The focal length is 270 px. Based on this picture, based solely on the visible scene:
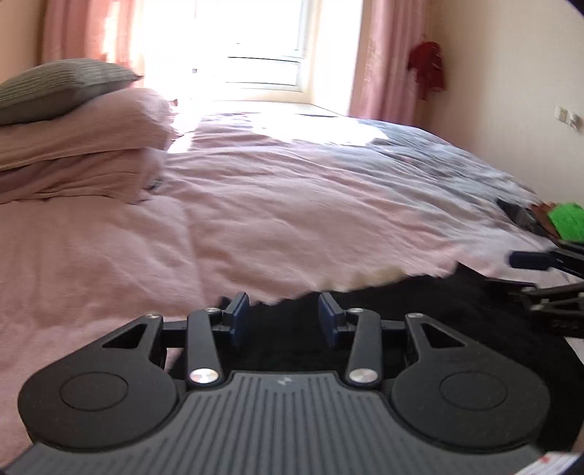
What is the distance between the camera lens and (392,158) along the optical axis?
2.459ft

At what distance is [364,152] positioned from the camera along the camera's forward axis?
75.6 centimetres

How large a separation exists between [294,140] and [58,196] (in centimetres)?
66.0

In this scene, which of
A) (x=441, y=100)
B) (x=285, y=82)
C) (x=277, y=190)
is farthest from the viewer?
(x=285, y=82)

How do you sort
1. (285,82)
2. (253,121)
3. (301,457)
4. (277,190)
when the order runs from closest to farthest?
(301,457) < (277,190) < (253,121) < (285,82)

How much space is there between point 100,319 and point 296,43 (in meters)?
2.68

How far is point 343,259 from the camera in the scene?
1.113ft

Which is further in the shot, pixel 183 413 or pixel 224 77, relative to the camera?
pixel 224 77

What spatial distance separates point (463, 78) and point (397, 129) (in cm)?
119.2

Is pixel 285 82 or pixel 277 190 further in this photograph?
pixel 285 82

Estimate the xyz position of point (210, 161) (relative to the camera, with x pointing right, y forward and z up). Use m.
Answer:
(-0.171, 0.586, 0.159)

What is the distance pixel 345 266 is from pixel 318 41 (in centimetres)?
252.4

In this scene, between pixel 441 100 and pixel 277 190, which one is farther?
pixel 441 100

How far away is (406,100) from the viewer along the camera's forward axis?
5.847ft

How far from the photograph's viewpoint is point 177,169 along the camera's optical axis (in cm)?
55.4

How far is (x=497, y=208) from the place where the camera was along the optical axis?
51.6 centimetres

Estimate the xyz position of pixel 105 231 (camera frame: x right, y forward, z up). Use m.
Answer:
(-0.256, 0.325, 0.000)

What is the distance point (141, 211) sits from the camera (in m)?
0.38

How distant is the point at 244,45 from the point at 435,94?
5.632 feet

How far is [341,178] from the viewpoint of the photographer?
0.57 metres

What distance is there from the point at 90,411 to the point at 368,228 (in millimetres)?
411

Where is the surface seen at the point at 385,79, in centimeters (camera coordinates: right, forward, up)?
(73.1, 165.1, 110.4)

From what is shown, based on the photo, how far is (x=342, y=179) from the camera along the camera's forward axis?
561mm
